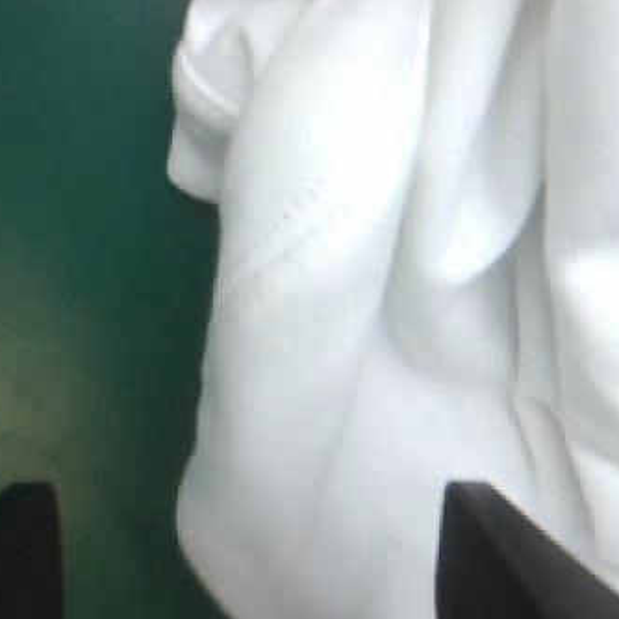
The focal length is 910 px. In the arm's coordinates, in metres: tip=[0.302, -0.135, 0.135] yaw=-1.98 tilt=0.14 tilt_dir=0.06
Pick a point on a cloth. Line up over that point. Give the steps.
Cloth: pixel (519, 152)
Spot straight below the gripper: (264, 482)
Gap right in the picture: about 0.038 m
Gap up in the picture: about 0.047 m
Picture right, in the arm's axes = (cos(yaw), sin(yaw)) = (cos(-1.98), sin(-1.98)) = (-0.398, -0.917)
Picture up, in the arm's axes = (-sin(yaw), cos(yaw)) = (0.917, -0.398)
Move = gap right * picture right + gap up * picture up = 0.038 * (-0.398, -0.917) + 0.047 * (0.917, -0.398) = (0.028, -0.054) m
Target = tip + move = (0.302, -0.135) + (0.028, -0.054) = (0.330, -0.189) m
Length of the move = sqrt(0.028^2 + (-0.054)^2) = 0.061 m
Lined up before moving (within 0.02 m)? 0.061 >= 0.02, so no
